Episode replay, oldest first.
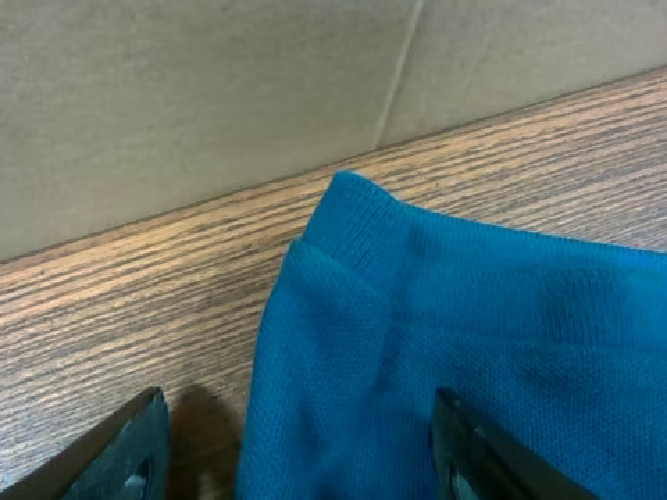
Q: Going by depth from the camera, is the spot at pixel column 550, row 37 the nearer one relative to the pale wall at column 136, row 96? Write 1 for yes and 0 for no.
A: 0
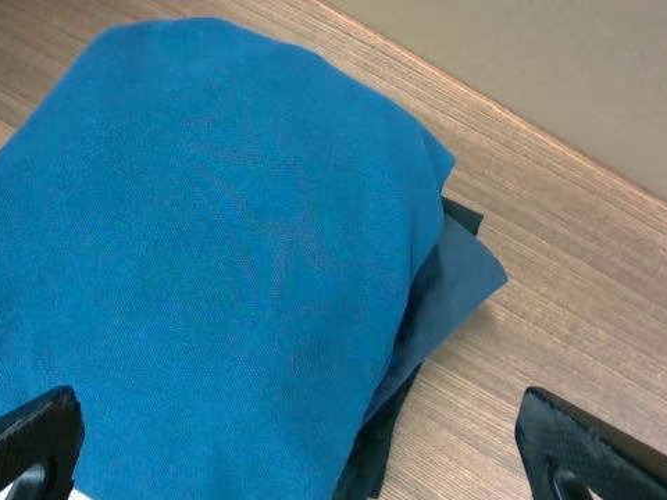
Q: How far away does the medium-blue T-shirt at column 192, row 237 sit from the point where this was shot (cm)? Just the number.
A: 19.2
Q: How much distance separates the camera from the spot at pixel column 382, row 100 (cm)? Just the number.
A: 25.2
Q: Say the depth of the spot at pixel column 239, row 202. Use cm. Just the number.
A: 20.1
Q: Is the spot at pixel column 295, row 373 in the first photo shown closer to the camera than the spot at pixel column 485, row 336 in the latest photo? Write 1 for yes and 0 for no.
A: 1
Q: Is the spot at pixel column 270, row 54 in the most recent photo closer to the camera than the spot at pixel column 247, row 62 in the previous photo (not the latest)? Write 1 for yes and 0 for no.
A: 0
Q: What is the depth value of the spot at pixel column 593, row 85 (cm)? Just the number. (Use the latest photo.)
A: 36.4
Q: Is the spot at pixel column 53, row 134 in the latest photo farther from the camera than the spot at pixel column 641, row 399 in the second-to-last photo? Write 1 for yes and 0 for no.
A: 1
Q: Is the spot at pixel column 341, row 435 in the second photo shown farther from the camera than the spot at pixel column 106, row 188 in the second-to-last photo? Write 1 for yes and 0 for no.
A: 1
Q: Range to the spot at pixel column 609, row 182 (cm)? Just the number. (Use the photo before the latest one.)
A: 14.3
